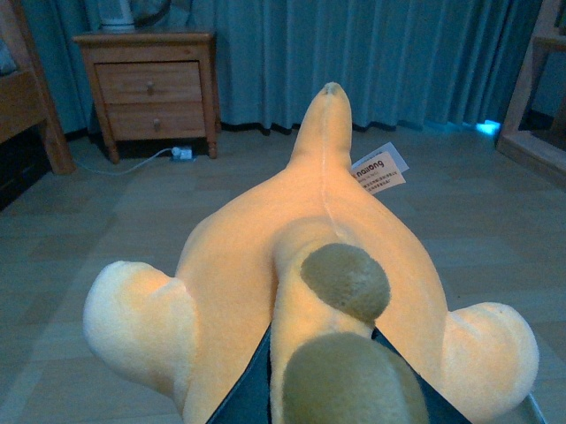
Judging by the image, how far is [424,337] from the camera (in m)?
0.13

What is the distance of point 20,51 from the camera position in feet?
3.67

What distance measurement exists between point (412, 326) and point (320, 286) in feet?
0.25

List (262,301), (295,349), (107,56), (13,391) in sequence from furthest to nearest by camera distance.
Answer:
(107,56), (13,391), (262,301), (295,349)

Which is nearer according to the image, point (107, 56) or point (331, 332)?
point (331, 332)

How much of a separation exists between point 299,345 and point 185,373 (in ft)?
0.26

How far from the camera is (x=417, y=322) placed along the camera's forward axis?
13.4 centimetres

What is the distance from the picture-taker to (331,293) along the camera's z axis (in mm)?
71

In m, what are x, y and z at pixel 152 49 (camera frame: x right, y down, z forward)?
(-0.460, -0.586, 1.233)

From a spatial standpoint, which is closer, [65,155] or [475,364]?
[475,364]

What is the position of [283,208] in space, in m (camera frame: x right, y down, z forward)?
(0.000, -0.003, 0.157)

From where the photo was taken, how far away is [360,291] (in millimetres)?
69

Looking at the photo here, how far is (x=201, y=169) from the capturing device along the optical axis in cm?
137.4

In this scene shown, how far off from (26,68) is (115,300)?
1381 millimetres

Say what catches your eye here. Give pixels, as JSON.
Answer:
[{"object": "floor", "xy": [133, 221]}, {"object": "yellow toy", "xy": [309, 221]}]

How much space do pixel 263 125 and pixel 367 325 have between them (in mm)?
1706

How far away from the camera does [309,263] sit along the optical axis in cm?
7.7

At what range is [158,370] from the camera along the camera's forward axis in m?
0.13
